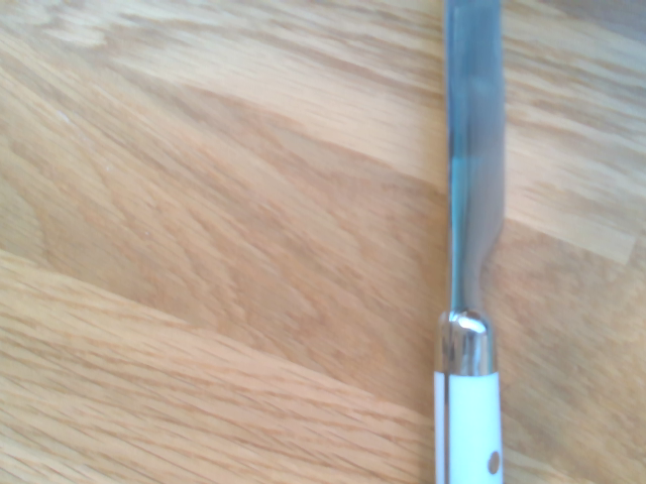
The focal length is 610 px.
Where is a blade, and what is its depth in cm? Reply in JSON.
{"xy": [471, 20], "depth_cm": 13.9}
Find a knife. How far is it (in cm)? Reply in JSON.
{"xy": [482, 120], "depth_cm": 14.0}
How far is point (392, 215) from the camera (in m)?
0.142
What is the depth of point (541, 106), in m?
0.141
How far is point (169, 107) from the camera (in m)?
0.142
